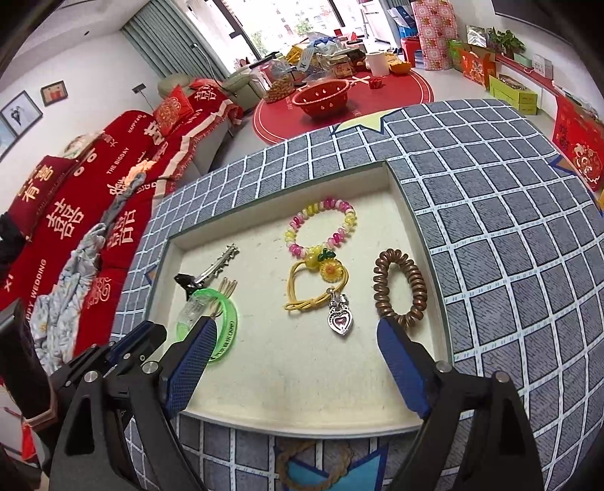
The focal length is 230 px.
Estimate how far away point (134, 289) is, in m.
0.34
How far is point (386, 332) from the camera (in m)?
0.10
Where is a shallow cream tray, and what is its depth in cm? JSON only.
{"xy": [302, 378], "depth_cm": 15.8}
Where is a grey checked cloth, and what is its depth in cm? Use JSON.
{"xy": [491, 227], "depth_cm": 14.8}
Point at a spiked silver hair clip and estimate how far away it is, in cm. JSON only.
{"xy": [221, 263], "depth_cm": 25.1}
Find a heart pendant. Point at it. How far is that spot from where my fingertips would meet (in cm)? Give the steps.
Where the fingertips would meet: pixel (297, 321), depth ≈ 12.9 cm
Heart pendant: pixel (342, 323), depth ≈ 16.5 cm
Ahead = object depth - fingertip depth = 16.5 - 12.9 = 3.6 cm
Right of the fingertips ≈ 3.3 cm
Down from the fingertips ≈ 1.2 cm
Distance = sqrt(ahead^2 + right^2 + down^2) = sqrt(3.6^2 + 3.3^2 + 1.2^2) = 5.0 cm
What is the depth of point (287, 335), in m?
0.18
